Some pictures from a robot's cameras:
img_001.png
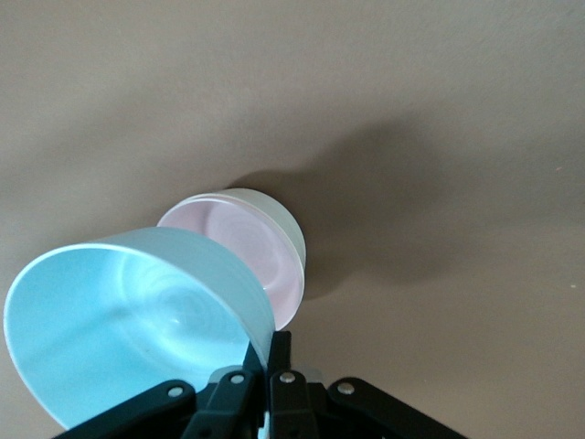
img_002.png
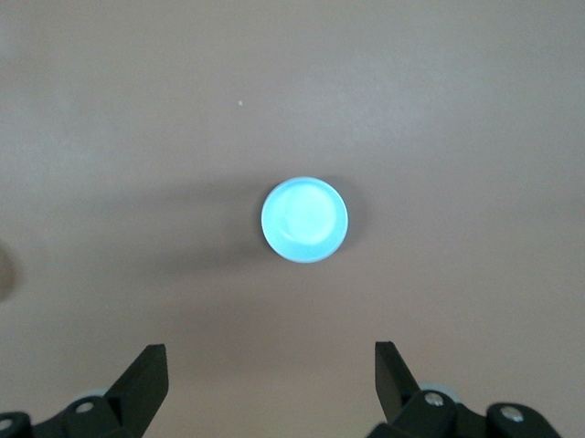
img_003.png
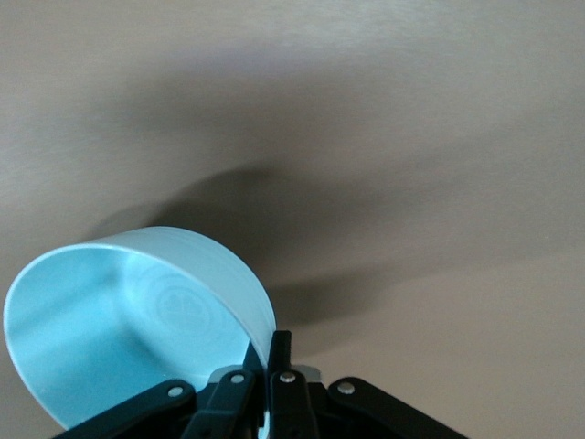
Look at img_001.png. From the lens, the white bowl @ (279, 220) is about 0.249 m away.
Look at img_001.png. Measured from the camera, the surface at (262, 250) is 0.268 m away.
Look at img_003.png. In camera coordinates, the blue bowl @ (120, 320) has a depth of 0.181 m.
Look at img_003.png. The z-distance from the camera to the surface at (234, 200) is 0.174 m.
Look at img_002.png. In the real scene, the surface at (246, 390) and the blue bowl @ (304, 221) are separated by 0.316 m, point to point.
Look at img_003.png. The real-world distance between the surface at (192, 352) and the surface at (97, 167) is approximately 0.108 m.
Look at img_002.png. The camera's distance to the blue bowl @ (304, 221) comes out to 0.539 m.
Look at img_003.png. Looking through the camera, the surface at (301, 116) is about 0.157 m away.
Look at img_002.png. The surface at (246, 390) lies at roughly 0.608 m from the camera.
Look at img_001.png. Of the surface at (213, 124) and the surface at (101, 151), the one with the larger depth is the surface at (101, 151).
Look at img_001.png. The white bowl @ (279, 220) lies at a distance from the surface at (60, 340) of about 0.142 m.
